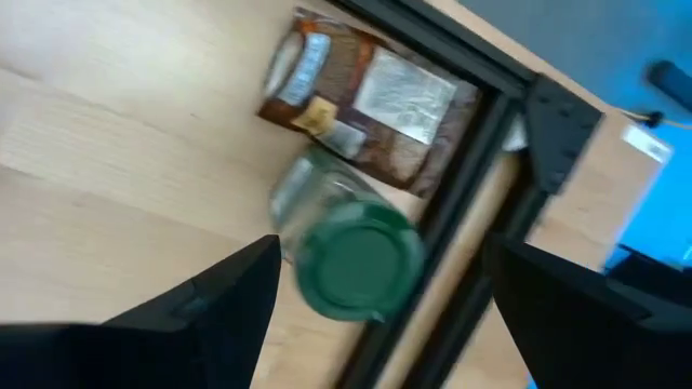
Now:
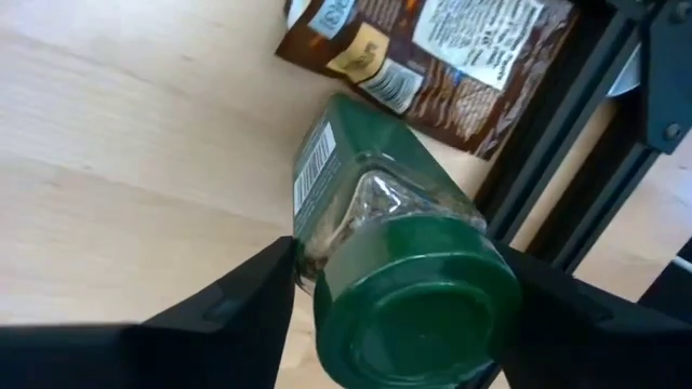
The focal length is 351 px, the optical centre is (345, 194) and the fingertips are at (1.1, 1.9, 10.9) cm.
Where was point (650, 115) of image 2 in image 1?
[537, 165]
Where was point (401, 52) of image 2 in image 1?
[346, 115]
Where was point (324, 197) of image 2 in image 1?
[299, 194]
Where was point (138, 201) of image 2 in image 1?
[147, 223]
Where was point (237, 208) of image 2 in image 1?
[228, 232]
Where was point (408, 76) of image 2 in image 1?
[351, 132]
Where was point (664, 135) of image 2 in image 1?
[550, 181]
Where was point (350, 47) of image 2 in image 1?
[307, 111]
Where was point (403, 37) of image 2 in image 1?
[347, 105]
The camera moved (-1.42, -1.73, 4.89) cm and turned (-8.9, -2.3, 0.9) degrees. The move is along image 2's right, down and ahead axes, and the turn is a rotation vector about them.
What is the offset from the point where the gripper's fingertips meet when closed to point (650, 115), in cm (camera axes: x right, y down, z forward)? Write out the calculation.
In image 1: (537, 165)
Lens distortion: small
With the camera's turn undone = (537, 165) rotated by (8.9, 2.3, -0.9) degrees = (560, 104)
Shift in x = 560 − 650 = -90 px
Pixels from centre = 560 − 345 = 215 px
Depth = (focal length × move right − pixels from centre × move ahead) ÷ shift = (351 × (-1.42) − 215 × 4.89) ÷ (-90) = (-498.42 − 1051.35) ÷ (-90) = -1549.77 ÷ (-90) = 17.2 cm
Right of the camera ≈ 15.2 cm
Down from the camera ≈ -3.9 cm
Offset = (right, down, depth) − fingertips = (15.2, -3.9, 17.2) − (1.1, 1.9, 10.9) = (14.1, -5.8, 6.3) cm
Between the fingers? no
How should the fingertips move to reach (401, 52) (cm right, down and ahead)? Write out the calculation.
In image 1: (346, 115)
Lens distortion: small
With the camera's turn undone = (346, 115) rotated by (8.9, 2.3, -0.9) degrees = (359, 55)
Shift in x = 359 − 401 = -42 px
Pixels from centre = 359 − 345 = 14 px
Depth = (focal length × move right − pixels from centre × move ahead) ÷ shift = (351 × (-1.42) − 14 × 4.89) ÷ (-42) = (-498.42 − 68.46) ÷ (-42) = -566.88 ÷ (-42) = 13.5 cm
Right of the camera = (x − centre x) × depth ÷ focal length = (401 − 345) × 13.5 ÷ 351 = 2.2 cm
Down from the camera = (y − centre y) × depth ÷ focal length = (52 − 194) × 13.5 ÷ 351 = -5.5 cm
Offset = (right, down, depth) − fingertips = (2.2, -5.5, 13.5) − (1.1, 1.9, 10.9) = (1.1, -7.4, 2.6) cm
Between the fingers? no
